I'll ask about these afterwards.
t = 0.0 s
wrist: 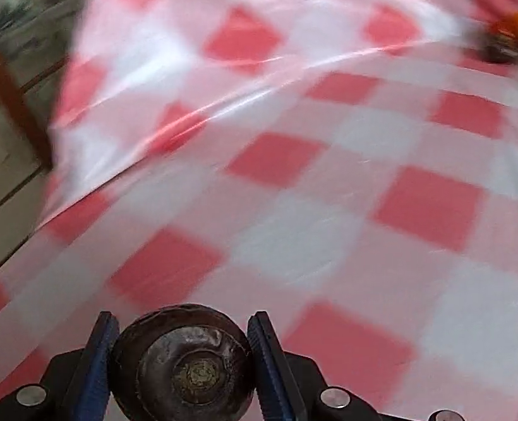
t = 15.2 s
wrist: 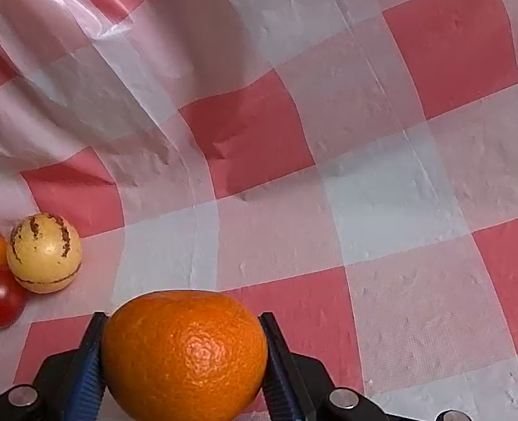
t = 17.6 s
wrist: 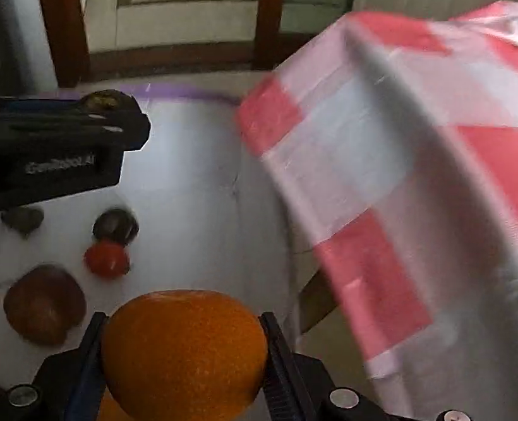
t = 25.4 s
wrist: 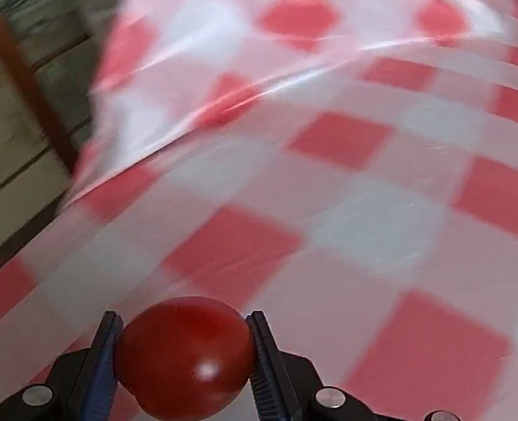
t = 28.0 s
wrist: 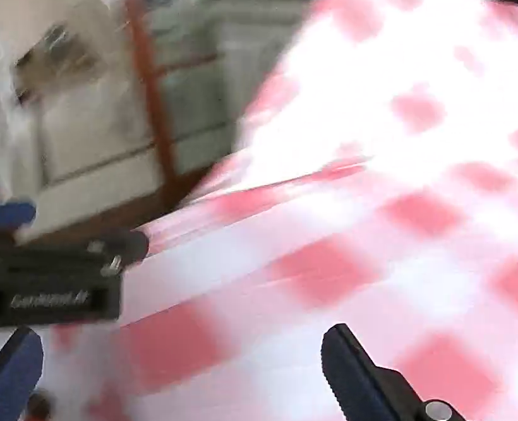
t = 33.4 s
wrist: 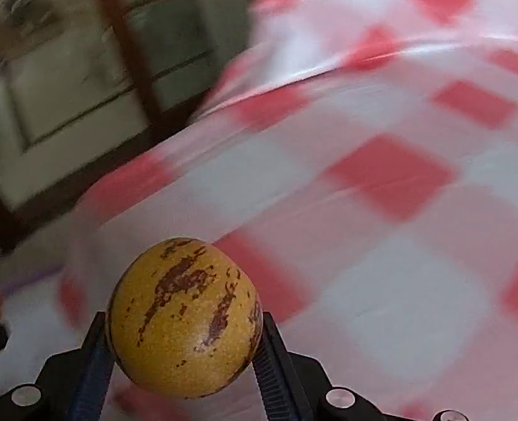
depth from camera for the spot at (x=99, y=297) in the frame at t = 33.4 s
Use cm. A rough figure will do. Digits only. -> 21
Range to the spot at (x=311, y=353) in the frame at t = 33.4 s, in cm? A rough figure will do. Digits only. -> 14
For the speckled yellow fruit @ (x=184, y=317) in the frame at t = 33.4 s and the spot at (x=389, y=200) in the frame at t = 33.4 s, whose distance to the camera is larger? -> spot at (x=389, y=200) in the frame at t = 33.4 s
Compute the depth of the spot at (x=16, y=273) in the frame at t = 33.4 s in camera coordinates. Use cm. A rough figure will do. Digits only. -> 117
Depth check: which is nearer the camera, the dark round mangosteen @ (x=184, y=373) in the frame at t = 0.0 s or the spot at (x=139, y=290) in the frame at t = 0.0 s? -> dark round mangosteen @ (x=184, y=373) in the frame at t = 0.0 s
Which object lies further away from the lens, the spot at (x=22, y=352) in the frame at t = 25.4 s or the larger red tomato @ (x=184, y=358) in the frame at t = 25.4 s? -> spot at (x=22, y=352) in the frame at t = 25.4 s
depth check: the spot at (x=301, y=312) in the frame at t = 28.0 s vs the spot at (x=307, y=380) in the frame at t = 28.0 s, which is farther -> spot at (x=301, y=312) in the frame at t = 28.0 s
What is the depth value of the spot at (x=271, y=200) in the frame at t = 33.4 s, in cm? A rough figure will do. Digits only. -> 20
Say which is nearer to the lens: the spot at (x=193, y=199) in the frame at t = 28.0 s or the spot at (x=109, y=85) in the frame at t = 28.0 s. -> spot at (x=193, y=199) in the frame at t = 28.0 s
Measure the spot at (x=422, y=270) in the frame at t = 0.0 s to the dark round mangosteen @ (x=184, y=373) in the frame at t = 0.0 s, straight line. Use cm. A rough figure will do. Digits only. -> 13
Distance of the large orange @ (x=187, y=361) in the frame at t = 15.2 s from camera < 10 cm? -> yes
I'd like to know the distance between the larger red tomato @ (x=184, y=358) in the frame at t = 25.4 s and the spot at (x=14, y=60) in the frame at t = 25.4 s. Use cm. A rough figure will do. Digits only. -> 138
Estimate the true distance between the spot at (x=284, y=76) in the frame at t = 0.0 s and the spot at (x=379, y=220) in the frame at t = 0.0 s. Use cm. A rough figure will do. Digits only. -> 19
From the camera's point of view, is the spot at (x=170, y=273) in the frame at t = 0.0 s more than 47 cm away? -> no
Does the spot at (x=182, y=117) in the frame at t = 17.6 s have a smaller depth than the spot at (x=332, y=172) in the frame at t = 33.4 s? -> no
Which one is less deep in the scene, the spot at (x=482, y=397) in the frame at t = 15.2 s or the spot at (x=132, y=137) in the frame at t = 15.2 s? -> spot at (x=482, y=397) in the frame at t = 15.2 s
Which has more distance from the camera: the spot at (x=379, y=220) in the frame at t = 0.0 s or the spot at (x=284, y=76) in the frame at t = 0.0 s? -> spot at (x=284, y=76) in the frame at t = 0.0 s
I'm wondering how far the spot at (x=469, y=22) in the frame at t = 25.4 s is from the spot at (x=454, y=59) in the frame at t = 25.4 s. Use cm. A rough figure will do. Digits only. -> 8
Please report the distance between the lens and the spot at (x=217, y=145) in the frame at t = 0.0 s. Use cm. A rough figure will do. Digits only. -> 30
